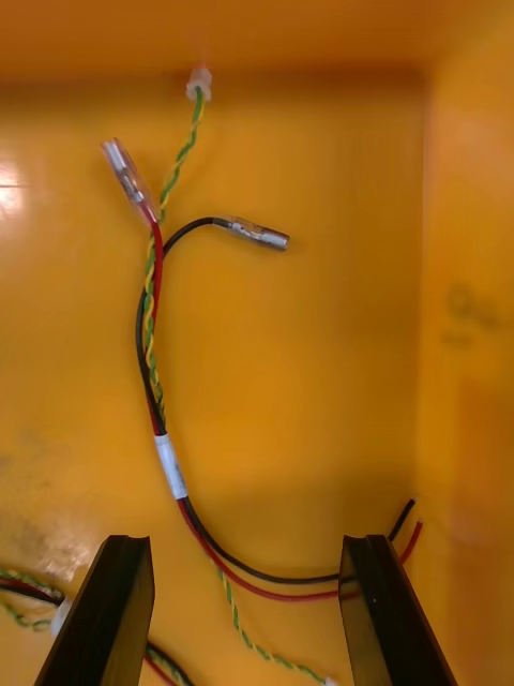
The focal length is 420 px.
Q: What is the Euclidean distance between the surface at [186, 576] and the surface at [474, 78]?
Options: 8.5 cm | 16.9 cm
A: 16.9 cm
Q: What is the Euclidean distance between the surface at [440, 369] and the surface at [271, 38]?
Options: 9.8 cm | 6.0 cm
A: 9.8 cm
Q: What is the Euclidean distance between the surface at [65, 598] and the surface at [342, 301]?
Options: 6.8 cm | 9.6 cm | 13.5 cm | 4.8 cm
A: 13.5 cm
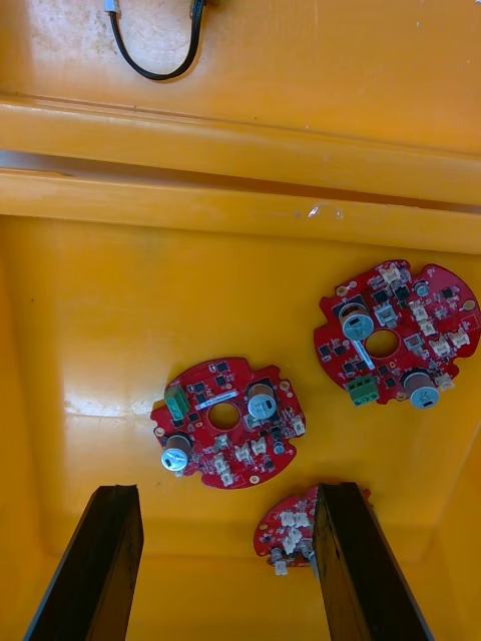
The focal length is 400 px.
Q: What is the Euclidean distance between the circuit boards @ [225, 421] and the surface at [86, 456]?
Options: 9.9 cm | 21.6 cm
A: 9.9 cm
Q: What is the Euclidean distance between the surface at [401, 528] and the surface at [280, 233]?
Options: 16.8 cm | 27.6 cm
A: 27.6 cm
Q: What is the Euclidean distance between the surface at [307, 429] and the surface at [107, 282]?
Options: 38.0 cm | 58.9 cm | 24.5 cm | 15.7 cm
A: 15.7 cm
